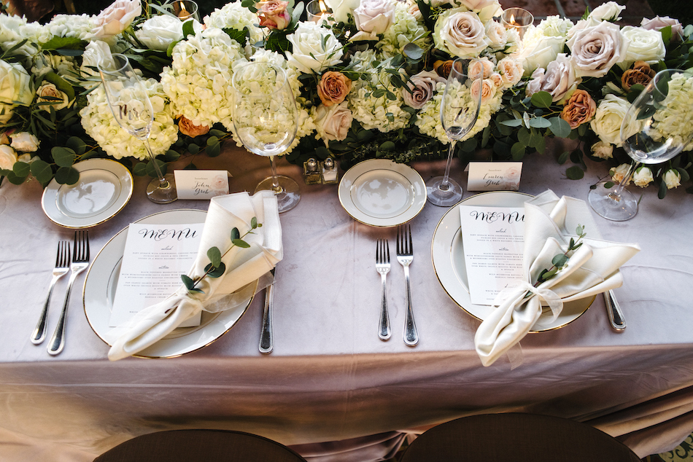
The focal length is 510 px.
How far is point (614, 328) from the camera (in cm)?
67.3
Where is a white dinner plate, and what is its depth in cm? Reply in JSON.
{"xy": [109, 285], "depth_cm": 68.9}
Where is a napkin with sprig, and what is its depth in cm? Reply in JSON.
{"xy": [551, 272], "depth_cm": 64.4}
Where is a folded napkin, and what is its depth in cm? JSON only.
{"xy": [212, 287], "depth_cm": 64.1}
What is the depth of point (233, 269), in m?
0.66
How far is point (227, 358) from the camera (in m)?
0.66
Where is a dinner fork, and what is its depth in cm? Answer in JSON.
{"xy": [76, 269], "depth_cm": 73.6}
